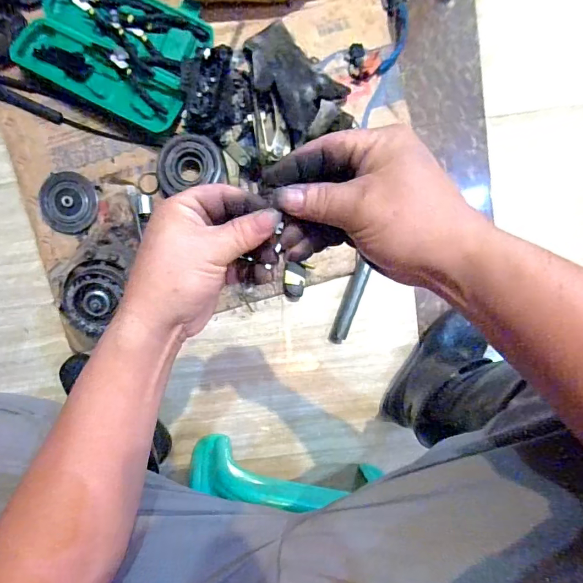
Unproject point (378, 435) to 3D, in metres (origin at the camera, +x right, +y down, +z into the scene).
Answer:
(0.154, 0.267, 0.741)

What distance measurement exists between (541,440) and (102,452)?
1.080 feet

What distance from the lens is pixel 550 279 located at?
25.0cm

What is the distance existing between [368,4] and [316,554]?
874 millimetres

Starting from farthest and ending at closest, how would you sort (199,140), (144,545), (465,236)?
(199,140) > (144,545) > (465,236)

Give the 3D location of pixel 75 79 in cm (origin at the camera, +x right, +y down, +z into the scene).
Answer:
(-38.3, -36.2, 73.6)

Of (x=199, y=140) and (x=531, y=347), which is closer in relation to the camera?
(x=531, y=347)

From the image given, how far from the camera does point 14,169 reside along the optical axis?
73.9cm

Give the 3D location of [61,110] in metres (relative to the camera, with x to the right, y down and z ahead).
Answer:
(-0.414, -0.316, 0.737)

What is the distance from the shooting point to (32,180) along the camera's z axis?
720mm

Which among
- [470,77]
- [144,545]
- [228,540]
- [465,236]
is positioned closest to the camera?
[465,236]

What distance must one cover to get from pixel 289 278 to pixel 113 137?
1.338 ft

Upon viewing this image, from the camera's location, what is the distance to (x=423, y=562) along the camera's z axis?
1.134 feet

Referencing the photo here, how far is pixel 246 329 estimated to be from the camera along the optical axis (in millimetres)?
745

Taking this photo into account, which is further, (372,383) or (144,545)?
(372,383)

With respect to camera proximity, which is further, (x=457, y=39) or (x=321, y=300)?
(x=457, y=39)

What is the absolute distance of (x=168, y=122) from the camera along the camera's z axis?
0.73m

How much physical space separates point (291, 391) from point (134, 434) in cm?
49.9

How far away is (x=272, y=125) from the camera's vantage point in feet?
2.58

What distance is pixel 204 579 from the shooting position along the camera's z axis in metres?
0.34

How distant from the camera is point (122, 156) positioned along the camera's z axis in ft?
2.47

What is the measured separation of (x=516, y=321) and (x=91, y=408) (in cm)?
26.7

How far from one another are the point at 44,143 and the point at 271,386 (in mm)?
598
